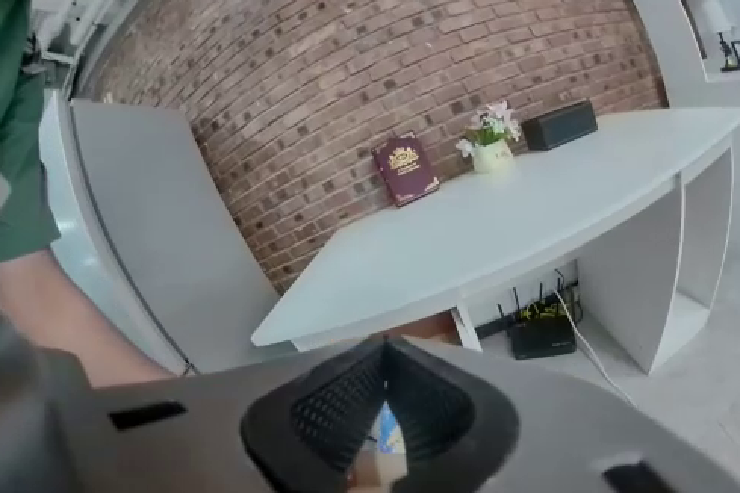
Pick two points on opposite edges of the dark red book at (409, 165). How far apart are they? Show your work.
Actual size ≈ 15.5 cm
Edges: (383, 179), (425, 158)
Apparent size = √((425 - 383)² + (179 - 158)²) = 47 px
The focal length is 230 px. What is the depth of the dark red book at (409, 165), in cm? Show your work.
Depth = focal length · actual size / apparent size = 230 · 15.5 / 47 = 75.9 cm
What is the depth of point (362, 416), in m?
0.078
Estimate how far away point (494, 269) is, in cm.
25.6
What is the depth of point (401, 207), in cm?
73.9
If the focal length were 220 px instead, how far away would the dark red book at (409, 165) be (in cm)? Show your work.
Depth = focal length · actual size / apparent size = 220 · 15.5 / 47 = 72.6 cm
